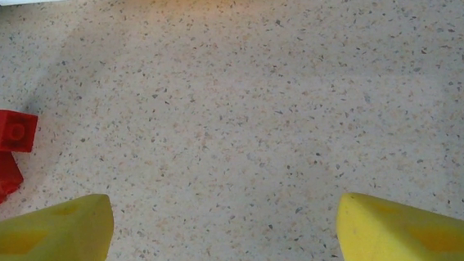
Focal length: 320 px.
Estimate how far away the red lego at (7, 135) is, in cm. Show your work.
Real size ≈ 3.1 cm
Endpoints: (5, 150), (12, 111)
Size in the image = √((12 - 5)² + (150 - 111)²) = 40 px
Distance = focal length · real size / size in the image = 320 · 3.1 / 40 = 24.8 cm
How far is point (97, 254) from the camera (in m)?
0.084
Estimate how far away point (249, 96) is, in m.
0.234
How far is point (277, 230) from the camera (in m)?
0.208
